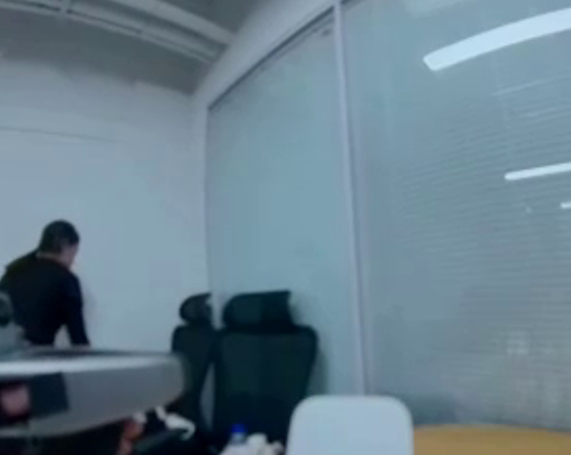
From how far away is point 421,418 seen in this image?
30.27 inches

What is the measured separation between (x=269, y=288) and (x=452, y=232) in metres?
0.847

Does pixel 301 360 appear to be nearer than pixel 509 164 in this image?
No

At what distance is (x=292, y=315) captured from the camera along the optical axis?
1.271m

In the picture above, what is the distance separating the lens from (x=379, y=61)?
3.572 feet

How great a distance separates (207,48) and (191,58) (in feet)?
1.361

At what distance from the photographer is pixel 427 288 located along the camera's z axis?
835 mm

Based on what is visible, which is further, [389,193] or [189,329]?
[189,329]

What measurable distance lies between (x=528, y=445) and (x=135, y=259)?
1993 mm

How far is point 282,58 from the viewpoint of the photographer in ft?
5.047

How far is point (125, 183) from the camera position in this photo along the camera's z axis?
1888 mm

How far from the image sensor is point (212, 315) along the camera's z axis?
168.1cm

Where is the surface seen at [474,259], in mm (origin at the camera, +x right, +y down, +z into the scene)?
(502, 66, 738)

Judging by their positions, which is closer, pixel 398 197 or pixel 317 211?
pixel 398 197

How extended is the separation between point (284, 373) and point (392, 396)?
42.1 cm

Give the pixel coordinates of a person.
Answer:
(50, 292)

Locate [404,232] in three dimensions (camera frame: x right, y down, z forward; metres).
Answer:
(0.361, 0.005, 0.922)

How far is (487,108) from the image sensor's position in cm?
76.9
